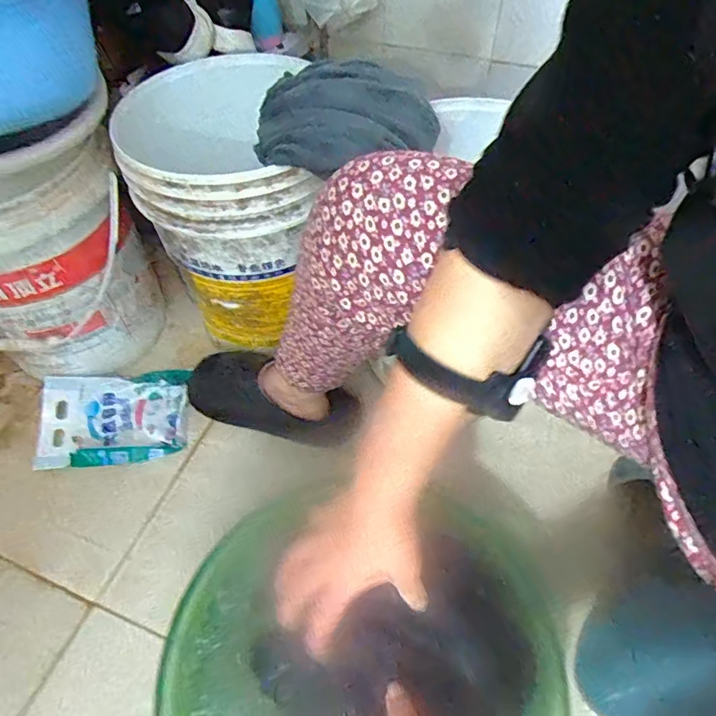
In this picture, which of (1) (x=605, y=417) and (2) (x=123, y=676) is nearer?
(1) (x=605, y=417)

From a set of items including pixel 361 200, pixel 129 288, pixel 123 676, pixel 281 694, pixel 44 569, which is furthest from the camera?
pixel 129 288

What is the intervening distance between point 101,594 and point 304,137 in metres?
0.610

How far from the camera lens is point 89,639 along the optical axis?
63.8cm

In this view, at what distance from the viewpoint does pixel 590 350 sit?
387 millimetres

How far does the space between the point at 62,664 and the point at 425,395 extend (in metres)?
0.587

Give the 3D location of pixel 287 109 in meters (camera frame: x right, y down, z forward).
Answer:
(-0.076, -0.269, 0.563)

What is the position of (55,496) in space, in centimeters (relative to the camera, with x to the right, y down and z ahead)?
(-42.8, 19.6, 74.3)

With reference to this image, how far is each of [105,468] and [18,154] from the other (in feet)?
1.419

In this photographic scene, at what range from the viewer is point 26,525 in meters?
0.723

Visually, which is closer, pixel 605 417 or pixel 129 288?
pixel 605 417

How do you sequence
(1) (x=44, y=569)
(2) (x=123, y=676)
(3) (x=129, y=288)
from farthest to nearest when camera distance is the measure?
(3) (x=129, y=288), (1) (x=44, y=569), (2) (x=123, y=676)

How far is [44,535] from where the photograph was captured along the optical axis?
71.4cm

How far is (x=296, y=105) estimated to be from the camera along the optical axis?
561mm

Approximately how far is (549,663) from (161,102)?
0.831 m

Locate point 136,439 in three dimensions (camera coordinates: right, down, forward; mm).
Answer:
(-334, 122, 790)

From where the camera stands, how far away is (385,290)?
41.0 centimetres

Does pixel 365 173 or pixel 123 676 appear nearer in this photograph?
pixel 365 173

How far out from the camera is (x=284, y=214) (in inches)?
25.05

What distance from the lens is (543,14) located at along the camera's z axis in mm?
829

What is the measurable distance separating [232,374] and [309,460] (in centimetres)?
16.7

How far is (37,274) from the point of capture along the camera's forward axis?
67.9 centimetres

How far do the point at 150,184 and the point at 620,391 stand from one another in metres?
0.542
